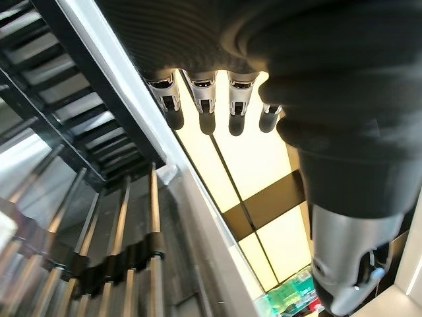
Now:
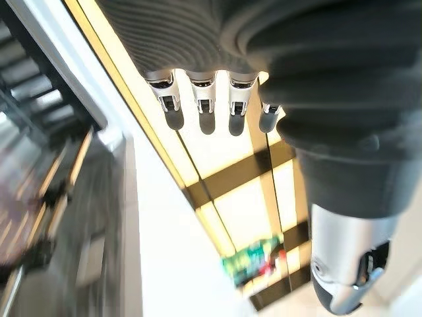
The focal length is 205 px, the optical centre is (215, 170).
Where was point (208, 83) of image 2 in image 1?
on the gripper
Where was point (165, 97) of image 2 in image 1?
on the gripper
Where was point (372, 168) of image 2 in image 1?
on the gripper
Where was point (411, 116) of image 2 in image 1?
on the gripper
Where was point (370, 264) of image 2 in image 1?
on the gripper
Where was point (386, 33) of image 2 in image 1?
on the gripper
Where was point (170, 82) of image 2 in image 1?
on the gripper
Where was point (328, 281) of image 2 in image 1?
on the gripper
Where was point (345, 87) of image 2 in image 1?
on the gripper
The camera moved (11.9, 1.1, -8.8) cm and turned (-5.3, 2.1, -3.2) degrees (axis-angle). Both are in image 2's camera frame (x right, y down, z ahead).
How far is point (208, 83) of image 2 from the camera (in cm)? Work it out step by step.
Match in image 1: it moves with the camera, so can't triangulate
Depth ≈ 13.5 cm
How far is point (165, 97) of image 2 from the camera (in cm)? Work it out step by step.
Match in image 1: it moves with the camera, so can't triangulate
Depth ≈ 13.6 cm
